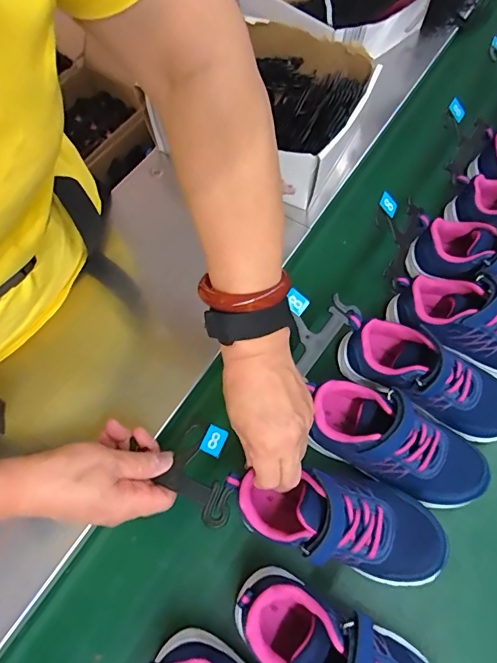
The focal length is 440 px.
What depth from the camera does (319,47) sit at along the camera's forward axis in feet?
1.757

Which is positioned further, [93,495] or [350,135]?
[350,135]

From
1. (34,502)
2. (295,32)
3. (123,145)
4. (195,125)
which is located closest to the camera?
(195,125)

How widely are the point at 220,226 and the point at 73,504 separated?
22.6cm

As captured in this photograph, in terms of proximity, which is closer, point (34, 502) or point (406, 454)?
point (34, 502)

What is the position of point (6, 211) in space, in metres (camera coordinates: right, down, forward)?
(-0.125, -0.062, 0.228)

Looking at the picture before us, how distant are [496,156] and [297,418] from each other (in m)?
0.421

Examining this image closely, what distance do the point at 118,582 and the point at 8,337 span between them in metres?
0.238

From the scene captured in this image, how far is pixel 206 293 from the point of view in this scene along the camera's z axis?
329 mm

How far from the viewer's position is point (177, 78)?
0.814 feet

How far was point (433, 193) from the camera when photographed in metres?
0.550

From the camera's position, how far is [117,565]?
40.6 cm

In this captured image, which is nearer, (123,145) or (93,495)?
(93,495)

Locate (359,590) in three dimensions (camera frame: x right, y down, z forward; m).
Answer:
(0.095, 0.218, 0.383)

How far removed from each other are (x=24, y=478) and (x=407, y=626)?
1.087ft

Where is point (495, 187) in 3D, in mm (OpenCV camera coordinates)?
(285, -167, 499)

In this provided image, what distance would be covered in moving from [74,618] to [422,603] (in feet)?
0.987

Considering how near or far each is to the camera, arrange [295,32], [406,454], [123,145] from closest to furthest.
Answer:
[406,454] → [295,32] → [123,145]

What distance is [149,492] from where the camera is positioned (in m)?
0.354

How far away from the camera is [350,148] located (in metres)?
0.558

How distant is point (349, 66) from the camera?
0.523 meters

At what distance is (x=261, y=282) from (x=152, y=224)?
0.330m

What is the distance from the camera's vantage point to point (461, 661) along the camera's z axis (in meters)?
0.384
